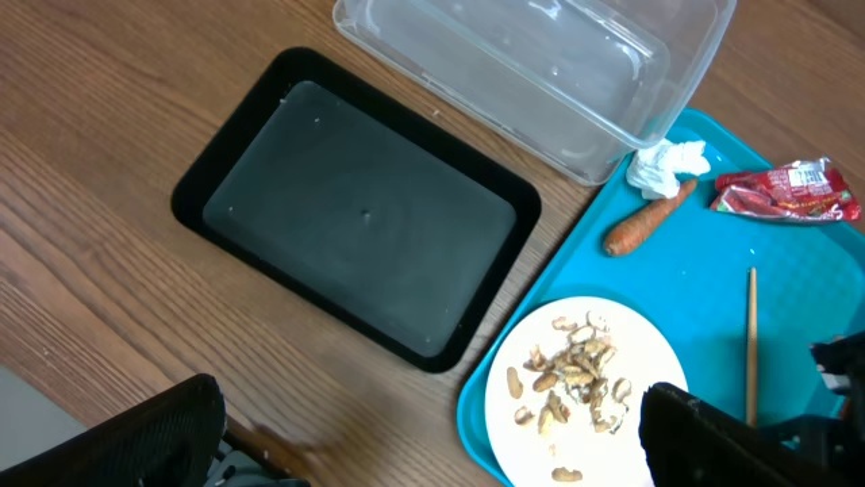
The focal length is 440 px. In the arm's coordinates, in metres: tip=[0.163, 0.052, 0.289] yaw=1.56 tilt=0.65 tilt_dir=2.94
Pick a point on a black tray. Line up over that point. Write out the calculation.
Black tray: at (331, 188)
Spot straight below the gripper: (382, 343)
Gap right in the picture ≈ -0.049 m
Gap up in the picture ≈ 0.137 m
Picture right, in the arm's axes = (cos(yaw), sin(yaw)) = (cos(1.56), sin(1.56)) = (0.011, 1.000)
Picture up, in the arm's axes = (-sin(yaw), cos(yaw)) = (-1.000, 0.011)
Move = gap right * picture right + gap up * picture up = -0.049 * (0.011, 1.000) + 0.137 * (-1.000, 0.011) = (-0.138, -0.047) m
Target = tip + move = (0.163, 0.052) + (-0.138, -0.047) = (0.025, 0.005) m
Distance to move = sqrt((-0.138)^2 + (-0.047)^2) = 0.146 m
Lined up before the move (within 0.02 m)? 0.146 >= 0.02, so no
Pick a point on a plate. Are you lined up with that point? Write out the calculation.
Plate: at (599, 453)
Spot straight below the gripper: (382, 343)
Gap right in the picture ≈ 0.192 m
Gap up in the picture ≈ -0.093 m
Picture right, in the arm's axes = (cos(yaw), sin(yaw)) = (cos(1.56), sin(1.56)) = (0.011, 1.000)
Picture up, in the arm's axes = (-sin(yaw), cos(yaw)) = (-1.000, 0.011)
Move = gap right * picture right + gap up * picture up = 0.192 * (0.011, 1.000) + (-0.093) * (-1.000, 0.011) = (0.095, 0.191) m
Target = tip + move = (0.163, 0.052) + (0.095, 0.191) = (0.258, 0.243) m
Distance to move = sqrt(0.095^2 + 0.191^2) = 0.213 m
Lined up (within 0.02 m)? 0.213 >= 0.02, so no
